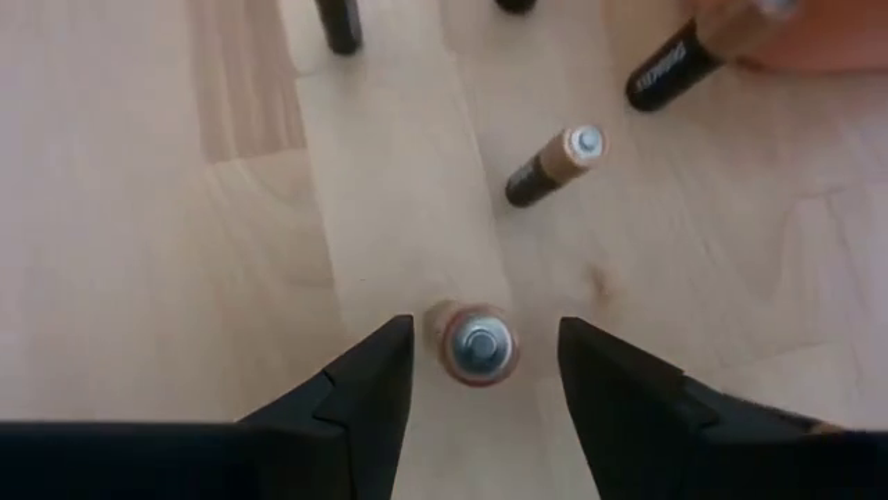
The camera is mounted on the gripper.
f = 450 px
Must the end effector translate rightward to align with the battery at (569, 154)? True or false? True.
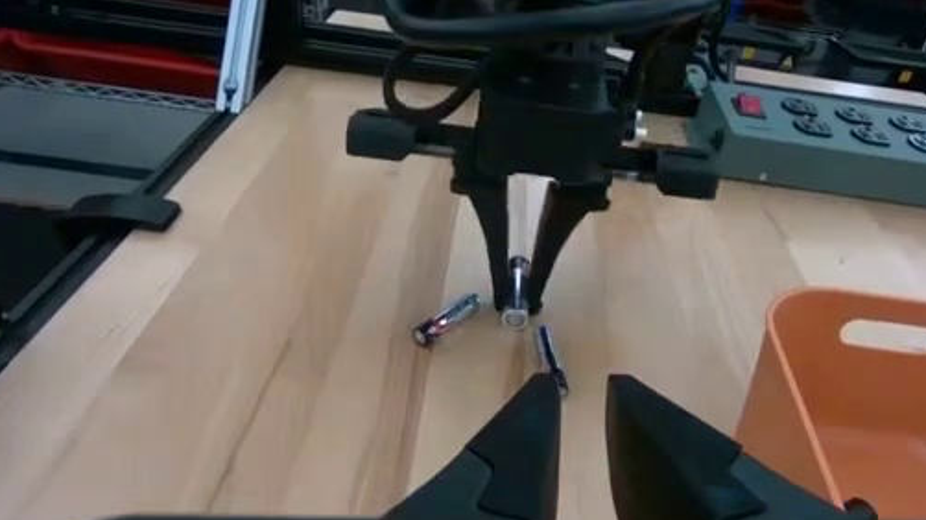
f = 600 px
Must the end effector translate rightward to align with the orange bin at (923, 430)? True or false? True.
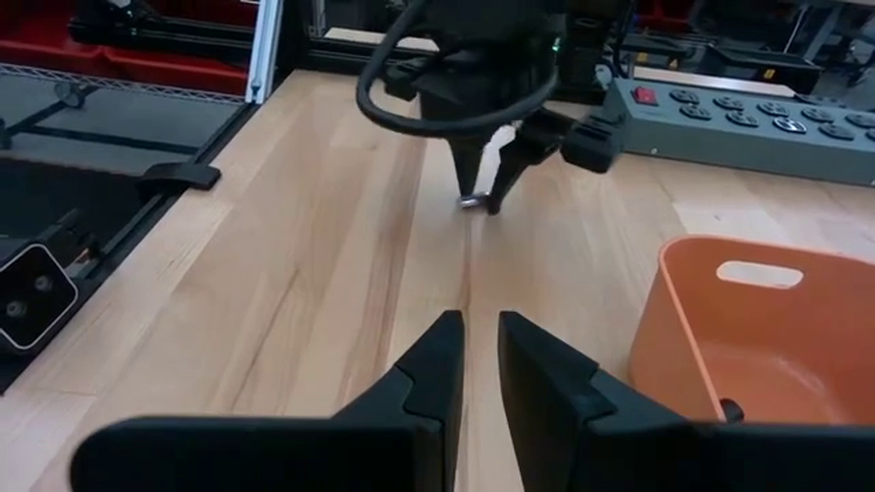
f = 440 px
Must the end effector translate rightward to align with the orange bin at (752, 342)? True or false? True.
